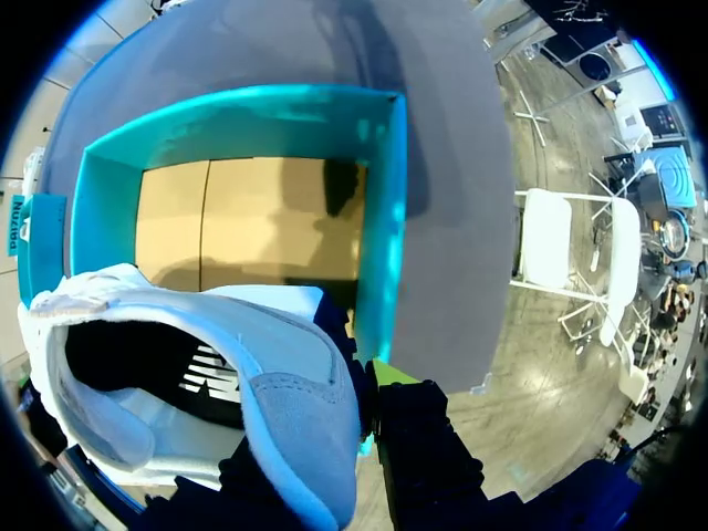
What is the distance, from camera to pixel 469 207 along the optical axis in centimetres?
28.6

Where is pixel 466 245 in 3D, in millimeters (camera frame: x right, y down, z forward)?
(157, -36, 293)

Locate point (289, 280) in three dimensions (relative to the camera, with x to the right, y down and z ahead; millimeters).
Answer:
(-76, 12, 277)

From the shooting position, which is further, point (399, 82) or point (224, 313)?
point (399, 82)

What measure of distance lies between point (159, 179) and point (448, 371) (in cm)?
53.4

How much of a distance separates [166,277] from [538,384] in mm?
2320

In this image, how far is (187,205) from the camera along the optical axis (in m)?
0.256

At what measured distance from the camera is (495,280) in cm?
30.3

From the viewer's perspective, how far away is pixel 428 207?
0.283 metres

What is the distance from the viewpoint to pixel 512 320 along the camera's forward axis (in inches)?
47.28

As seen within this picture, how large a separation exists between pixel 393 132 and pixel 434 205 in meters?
0.165

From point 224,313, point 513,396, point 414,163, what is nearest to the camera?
point 224,313

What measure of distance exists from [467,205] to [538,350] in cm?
171.9

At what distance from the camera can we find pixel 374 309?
17.9 centimetres

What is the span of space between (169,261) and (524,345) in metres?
1.839

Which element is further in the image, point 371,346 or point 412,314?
point 412,314

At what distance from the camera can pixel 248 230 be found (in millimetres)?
268

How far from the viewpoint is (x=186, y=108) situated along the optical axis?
4.79 inches

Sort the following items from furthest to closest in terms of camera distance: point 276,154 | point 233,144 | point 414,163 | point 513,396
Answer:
point 513,396
point 414,163
point 276,154
point 233,144

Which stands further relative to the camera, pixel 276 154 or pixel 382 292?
pixel 276 154

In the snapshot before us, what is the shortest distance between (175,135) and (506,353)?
5.715 feet

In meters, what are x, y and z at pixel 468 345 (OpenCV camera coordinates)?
(0.177, 0.114, 0.313)

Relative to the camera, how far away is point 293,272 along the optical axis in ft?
0.908
